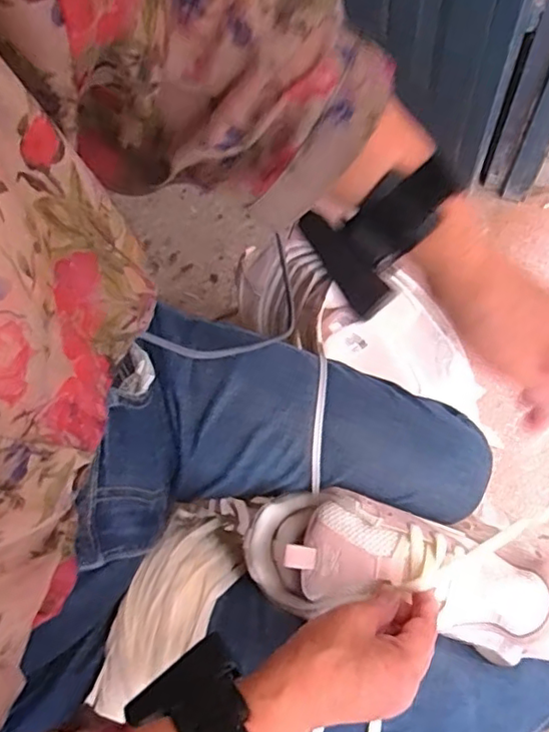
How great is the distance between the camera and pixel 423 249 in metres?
0.309

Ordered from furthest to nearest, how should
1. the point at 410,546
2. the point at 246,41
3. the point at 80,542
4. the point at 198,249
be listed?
1. the point at 198,249
2. the point at 410,546
3. the point at 80,542
4. the point at 246,41

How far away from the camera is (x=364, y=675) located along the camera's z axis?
1.053 feet

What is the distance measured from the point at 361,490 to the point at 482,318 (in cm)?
18.5

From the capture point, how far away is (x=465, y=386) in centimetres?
64.5

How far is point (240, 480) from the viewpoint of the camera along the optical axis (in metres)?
0.473

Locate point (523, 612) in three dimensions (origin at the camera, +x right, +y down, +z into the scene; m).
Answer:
(0.168, 0.166, 0.386)

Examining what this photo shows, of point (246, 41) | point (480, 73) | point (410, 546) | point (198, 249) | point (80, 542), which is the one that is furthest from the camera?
point (198, 249)

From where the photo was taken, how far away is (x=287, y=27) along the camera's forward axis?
268mm

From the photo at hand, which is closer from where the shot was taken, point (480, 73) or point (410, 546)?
point (410, 546)

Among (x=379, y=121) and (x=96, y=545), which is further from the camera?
(x=96, y=545)

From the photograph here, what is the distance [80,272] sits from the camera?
27.5cm

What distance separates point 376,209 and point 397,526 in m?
0.224

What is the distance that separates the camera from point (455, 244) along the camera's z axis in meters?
0.299

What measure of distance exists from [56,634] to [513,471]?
694 millimetres

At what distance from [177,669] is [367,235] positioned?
10.88 inches

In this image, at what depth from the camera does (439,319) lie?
650 mm

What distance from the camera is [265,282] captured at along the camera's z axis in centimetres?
68.9

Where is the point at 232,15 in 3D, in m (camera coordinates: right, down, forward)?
(-0.018, -0.153, 0.267)

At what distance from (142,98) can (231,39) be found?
54 millimetres

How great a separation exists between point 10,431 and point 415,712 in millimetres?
336

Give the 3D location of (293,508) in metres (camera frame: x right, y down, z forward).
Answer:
(0.015, 0.114, 0.466)

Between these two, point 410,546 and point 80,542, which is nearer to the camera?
point 80,542
